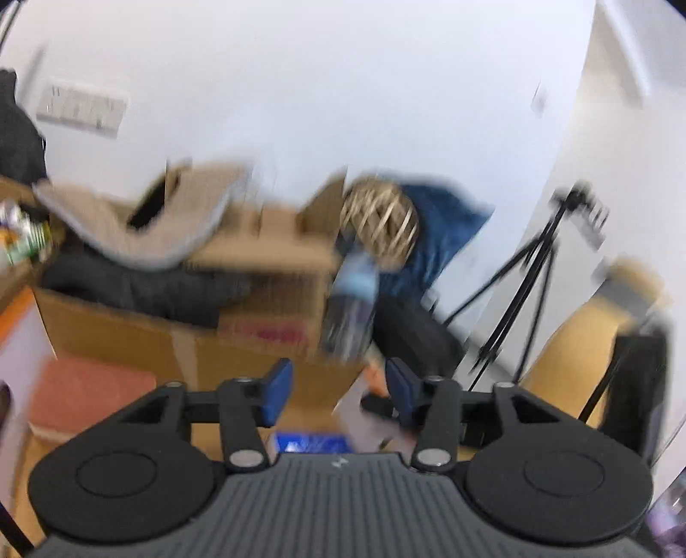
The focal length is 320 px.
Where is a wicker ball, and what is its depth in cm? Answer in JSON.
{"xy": [382, 216], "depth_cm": 69.7}
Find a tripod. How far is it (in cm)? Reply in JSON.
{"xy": [539, 253], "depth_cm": 80.1}
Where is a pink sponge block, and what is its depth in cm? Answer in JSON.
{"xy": [77, 392], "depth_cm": 16.2}
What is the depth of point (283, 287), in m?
0.422
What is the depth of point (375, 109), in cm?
73.4
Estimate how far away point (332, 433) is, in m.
0.299
